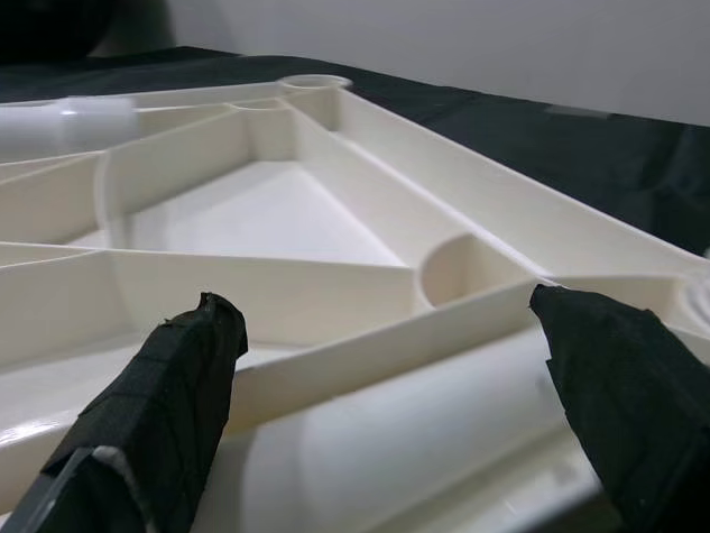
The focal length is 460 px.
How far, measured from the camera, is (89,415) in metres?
0.06

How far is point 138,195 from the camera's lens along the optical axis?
244 millimetres

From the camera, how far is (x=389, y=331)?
0.380 feet

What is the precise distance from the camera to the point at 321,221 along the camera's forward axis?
0.24 m

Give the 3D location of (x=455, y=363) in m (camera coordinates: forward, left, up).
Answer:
(0.111, -0.025, -0.024)

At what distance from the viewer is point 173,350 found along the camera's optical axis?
0.07 meters

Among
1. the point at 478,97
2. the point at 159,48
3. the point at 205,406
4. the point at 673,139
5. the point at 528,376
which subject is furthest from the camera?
the point at 159,48

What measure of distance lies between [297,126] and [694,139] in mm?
361

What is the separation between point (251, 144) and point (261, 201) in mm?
63

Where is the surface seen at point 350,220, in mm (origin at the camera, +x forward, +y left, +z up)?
(245, 2, 24)

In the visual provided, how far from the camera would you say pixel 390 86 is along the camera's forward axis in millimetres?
570

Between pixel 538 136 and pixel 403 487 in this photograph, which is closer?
pixel 403 487

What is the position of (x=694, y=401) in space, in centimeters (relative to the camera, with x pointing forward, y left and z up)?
(6.0, -4.5, -1.8)

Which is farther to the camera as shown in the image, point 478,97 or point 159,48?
point 159,48

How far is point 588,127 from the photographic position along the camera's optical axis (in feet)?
1.45

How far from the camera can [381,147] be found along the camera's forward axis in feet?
1.00

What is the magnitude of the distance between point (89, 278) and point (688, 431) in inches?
6.66

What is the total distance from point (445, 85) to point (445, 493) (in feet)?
1.84

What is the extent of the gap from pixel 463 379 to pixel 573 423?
2.6 centimetres

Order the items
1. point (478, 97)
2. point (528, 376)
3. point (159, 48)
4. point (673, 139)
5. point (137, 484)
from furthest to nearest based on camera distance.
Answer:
point (159, 48), point (478, 97), point (673, 139), point (528, 376), point (137, 484)

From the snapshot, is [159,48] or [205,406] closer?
[205,406]

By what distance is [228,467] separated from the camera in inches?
3.34

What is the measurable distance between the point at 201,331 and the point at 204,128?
0.22 meters
